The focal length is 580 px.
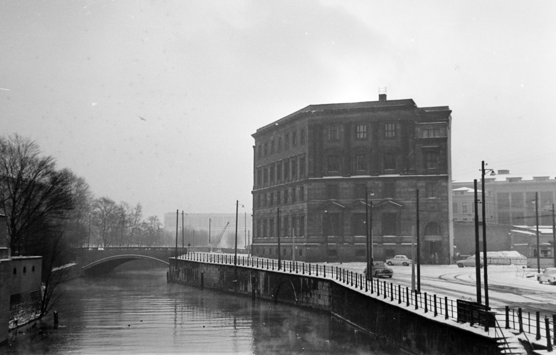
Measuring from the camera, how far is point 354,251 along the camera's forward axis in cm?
7638

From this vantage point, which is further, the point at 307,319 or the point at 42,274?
the point at 42,274

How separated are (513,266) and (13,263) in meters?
58.0

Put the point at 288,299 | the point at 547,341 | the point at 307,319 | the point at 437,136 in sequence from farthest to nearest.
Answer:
the point at 437,136 > the point at 288,299 > the point at 307,319 > the point at 547,341

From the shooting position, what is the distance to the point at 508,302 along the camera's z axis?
1291 inches

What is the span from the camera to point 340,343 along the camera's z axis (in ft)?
110

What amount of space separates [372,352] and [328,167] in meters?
51.3

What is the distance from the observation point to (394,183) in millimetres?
76625

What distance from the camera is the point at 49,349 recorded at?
113ft

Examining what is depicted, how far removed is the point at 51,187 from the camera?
58062 millimetres

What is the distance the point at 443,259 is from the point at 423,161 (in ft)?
42.2

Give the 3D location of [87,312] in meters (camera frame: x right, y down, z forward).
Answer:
(-17.13, 12.10, 52.38)

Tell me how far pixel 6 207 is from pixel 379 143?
150 ft

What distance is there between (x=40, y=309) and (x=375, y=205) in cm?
4343

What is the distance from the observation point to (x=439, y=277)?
51062 mm

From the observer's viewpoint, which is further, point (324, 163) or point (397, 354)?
point (324, 163)

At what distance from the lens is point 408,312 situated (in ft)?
87.7

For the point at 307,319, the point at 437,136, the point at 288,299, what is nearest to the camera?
the point at 307,319

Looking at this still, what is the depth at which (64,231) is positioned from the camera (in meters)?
72.2

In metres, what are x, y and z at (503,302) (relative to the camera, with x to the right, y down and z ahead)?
(12.54, 6.97, 32.44)

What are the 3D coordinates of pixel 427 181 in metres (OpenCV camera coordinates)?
(19.52, 0.47, 75.88)

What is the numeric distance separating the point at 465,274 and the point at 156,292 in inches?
1389
